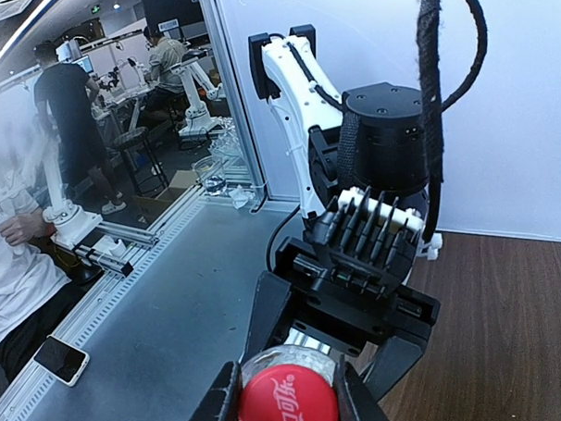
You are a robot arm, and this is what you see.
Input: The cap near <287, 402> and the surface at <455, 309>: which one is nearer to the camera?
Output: cap near <287, 402>
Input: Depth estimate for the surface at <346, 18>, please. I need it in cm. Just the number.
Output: 46.4
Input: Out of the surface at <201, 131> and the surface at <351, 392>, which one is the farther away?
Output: surface at <201, 131>
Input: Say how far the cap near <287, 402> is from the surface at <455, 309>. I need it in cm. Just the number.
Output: 47.0
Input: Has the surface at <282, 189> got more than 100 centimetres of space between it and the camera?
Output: No
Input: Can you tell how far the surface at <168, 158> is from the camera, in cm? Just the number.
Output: 331.0
